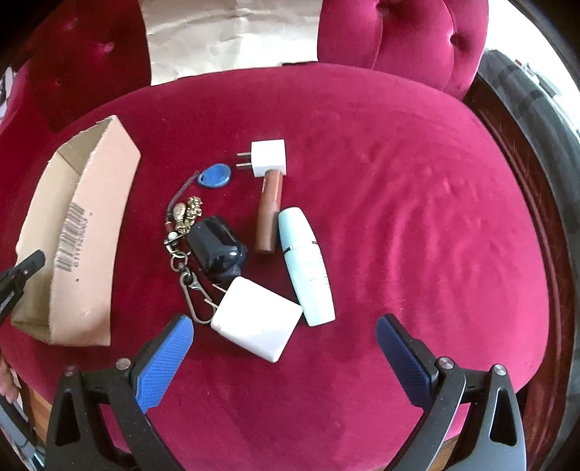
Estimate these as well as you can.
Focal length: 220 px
Find out if the blue key fob near (216, 176) is farther than 400 millimeters from the camera
Format: JSON Answer: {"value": false}
How far into the scene is the large white charger near (257, 324), counting from the camera (mm)? Roughly is fine. Format: JSON Answer: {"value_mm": 137}
Which is nearest the camera out of the dark blue case near (218, 250) and the spot at pixel (256, 265)? Format: JSON Answer: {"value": "dark blue case near (218, 250)"}
From the viewpoint of this shot, is the pale blue bottle near (308, 265) under 300 millimeters away? Format: JSON Answer: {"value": true}
Is the spot at pixel (236, 117) farther from the camera than the brown tube near (270, 210)? Format: JSON Answer: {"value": true}
the depth at the spot at pixel (324, 74) (mm)? Roughly is fine. Format: JSON Answer: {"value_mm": 266}
Looking at this photo, what's the depth of the small white plug near (270, 158) (mm)? Roughly is fine. Format: JSON Answer: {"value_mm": 177}
Give me the range from the camera to the spot at pixel (272, 376). Use mm. Roughly is fine. Format: JSON Answer: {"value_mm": 148}
